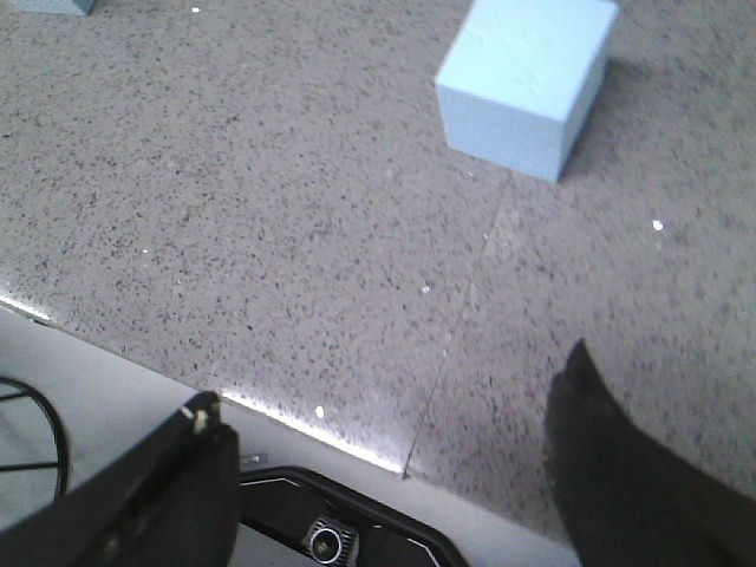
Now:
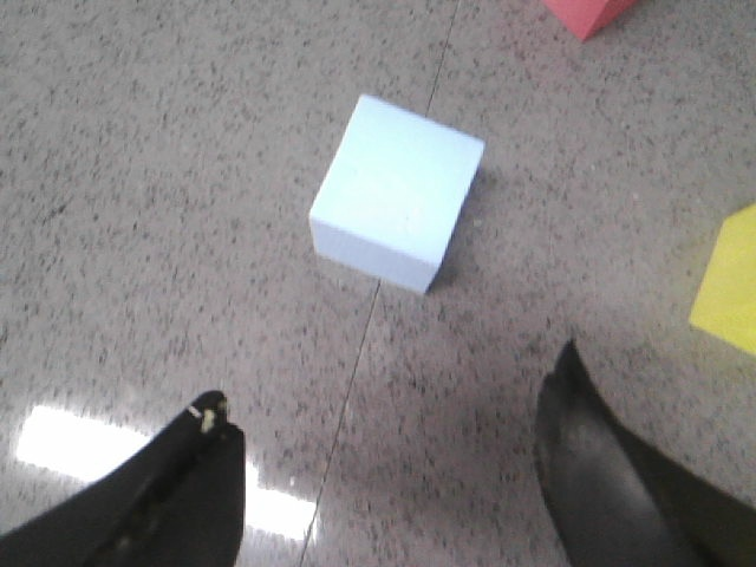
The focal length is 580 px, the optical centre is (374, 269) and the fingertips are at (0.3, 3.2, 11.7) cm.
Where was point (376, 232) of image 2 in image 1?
[499, 91]
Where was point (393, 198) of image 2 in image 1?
[517, 60]
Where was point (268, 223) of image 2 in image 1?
[406, 123]
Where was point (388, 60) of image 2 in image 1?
out of view
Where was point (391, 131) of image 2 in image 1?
[518, 0]
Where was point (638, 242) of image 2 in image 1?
out of view
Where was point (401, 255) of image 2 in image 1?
[524, 115]
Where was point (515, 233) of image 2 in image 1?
[662, 123]
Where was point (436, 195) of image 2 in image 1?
[563, 55]
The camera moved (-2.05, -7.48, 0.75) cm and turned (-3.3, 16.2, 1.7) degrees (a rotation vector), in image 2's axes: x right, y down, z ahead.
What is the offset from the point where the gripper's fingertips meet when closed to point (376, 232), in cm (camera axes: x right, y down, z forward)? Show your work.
Same point in image 1: (499, 91)
Lens distortion: small
With the camera's turn undone = (499, 91) rotated by (3.3, -16.2, -1.7) degrees = (328, 56)
Shift in y = 56 - 232 = -176 px
Pixels from centre = 56 - 269 = -213 px
Depth = (focal length * move down - pixels from centre * move ahead) / shift = (580 * (-7.48) - (-213) * 0.75) / (-176) = (-4338.4 - (-159.75)) / (-176) = -4178.65 / (-176) = 23.7 cm
Right of the camera = (x - centre x) * depth / focal length = (376 - 374) * 23.7 / 580 = 0.1 cm
Down from the camera = (y - centre y) * depth / focal length = (232 - 269) * 23.7 / 580 = -1.5 cm
From the fingertips = (right, down, depth) - fingertips = (0.1, -1.5, 23.7) - (0.3, 3.2, 11.7) = (-0.2, -4.7, 12.0) cm
Between the fingers? no
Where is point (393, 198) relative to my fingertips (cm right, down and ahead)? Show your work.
Same point in image 1: (517, 60)
Lens distortion: small
With the camera's turn undone = (517, 60) rotated by (3.3, -16.2, -1.7) degrees = (345, 26)
Shift in y = 26 - 198 = -172 px
Pixels from centre = 26 - 269 = -243 px
Depth = (focal length * move down - pixels from centre * move ahead) / shift = (580 * (-7.48) - (-243) * 0.75) / (-172) = (-4338.4 - (-182.25)) / (-172) = -4156.15 / (-172) = 24.2 cm
Right of the camera = (x - centre x) * depth / focal length = (393 - 374) * 24.2 / 580 = 0.8 cm
Down from the camera = (y - centre y) * depth / focal length = (198 - 269) * 24.2 / 580 = -3.0 cm
From the fingertips = (right, down, depth) - fingertips = (0.8, -3.0, 24.2) - (0.3, 3.2, 11.7) = (0.5, -6.2, 12.5) cm
Between the fingers? no
